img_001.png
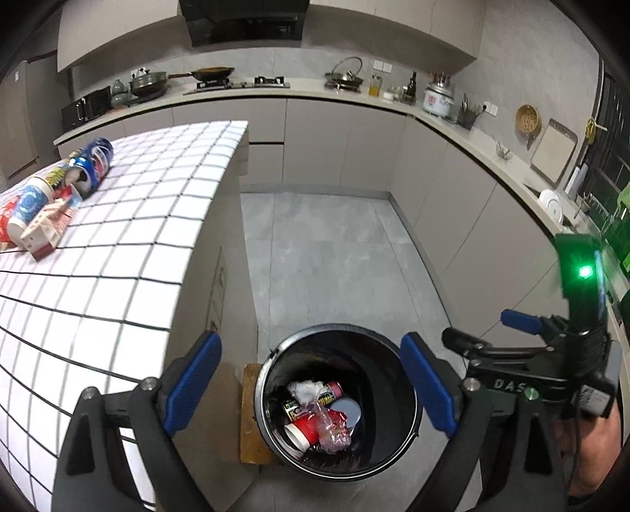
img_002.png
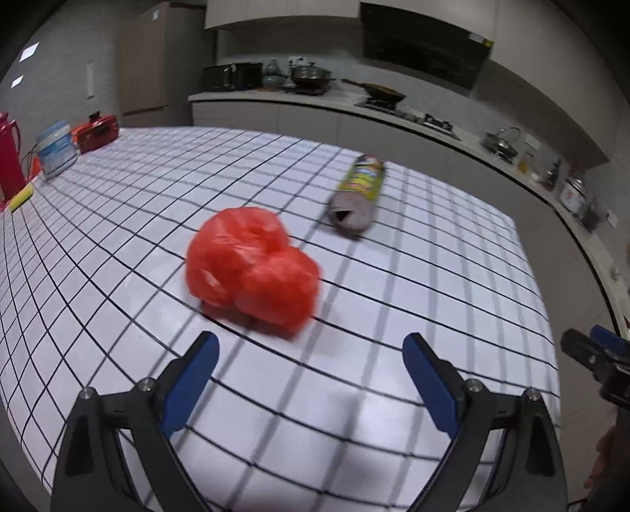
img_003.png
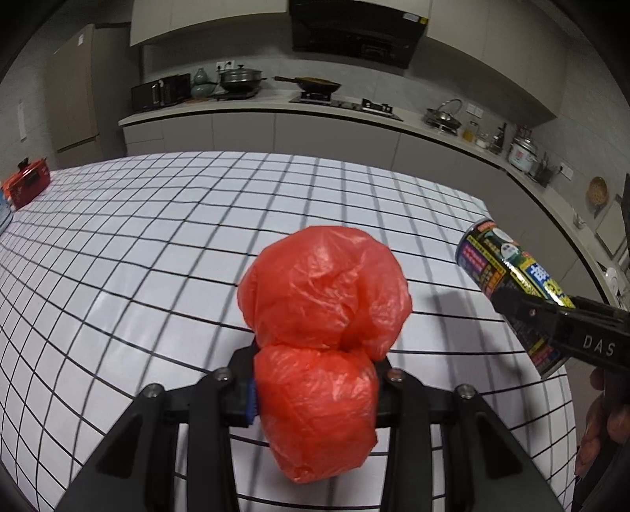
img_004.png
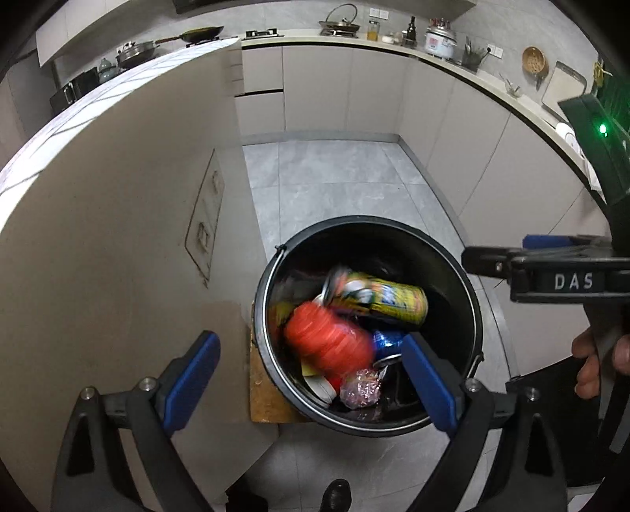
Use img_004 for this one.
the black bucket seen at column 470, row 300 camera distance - 9.0 in
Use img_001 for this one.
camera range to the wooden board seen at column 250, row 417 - 18.2 in
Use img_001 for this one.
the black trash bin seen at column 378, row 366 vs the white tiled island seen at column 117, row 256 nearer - The white tiled island
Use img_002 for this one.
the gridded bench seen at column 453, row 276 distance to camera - 8.7 in
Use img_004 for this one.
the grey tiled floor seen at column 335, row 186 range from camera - 52.4 in
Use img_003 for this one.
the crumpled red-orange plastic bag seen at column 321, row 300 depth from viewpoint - 3.4 in
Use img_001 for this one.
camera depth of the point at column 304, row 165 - 63.5 in
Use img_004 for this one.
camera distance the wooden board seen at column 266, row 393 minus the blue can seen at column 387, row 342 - 3.7 in
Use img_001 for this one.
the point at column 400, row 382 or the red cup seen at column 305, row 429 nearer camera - The point at column 400, row 382
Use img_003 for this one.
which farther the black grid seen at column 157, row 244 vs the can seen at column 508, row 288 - The black grid
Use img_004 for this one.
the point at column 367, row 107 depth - 53.6 in
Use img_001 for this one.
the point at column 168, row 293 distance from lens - 6.1 in
